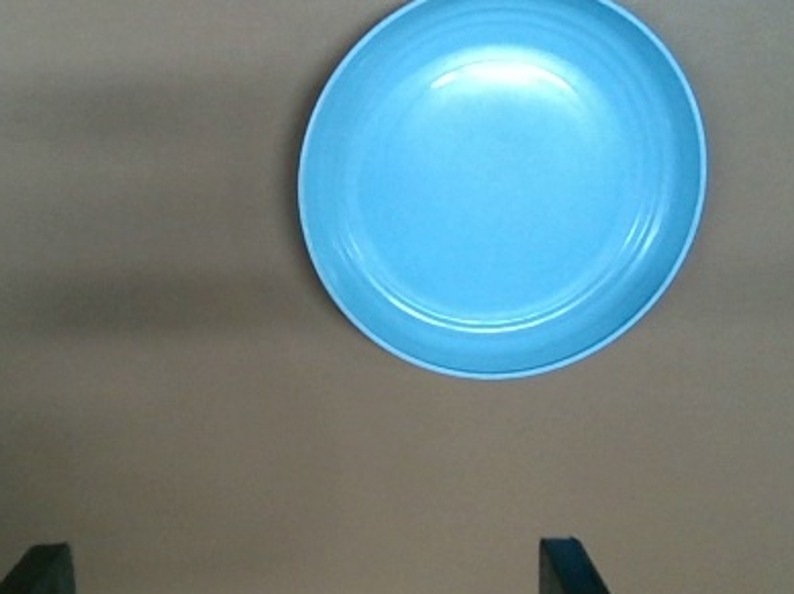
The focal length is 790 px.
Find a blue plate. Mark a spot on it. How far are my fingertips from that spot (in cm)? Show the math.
Where the fingertips would meet: pixel (309, 552), depth ≈ 16.4 cm
Blue plate: pixel (505, 168), depth ≈ 39.7 cm
Forward = object depth − fingertip depth = 39.7 − 16.4 = 23.3 cm
Right of the fingertips ≈ 8.3 cm
Down from the fingertips ≈ -10.8 cm
Distance = √(forward² + right² + down²) = √(23.3² + 8.3² + (-10.8)²) = 27.0 cm
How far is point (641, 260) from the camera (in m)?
0.403
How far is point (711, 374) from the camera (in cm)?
43.8
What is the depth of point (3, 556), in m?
0.467
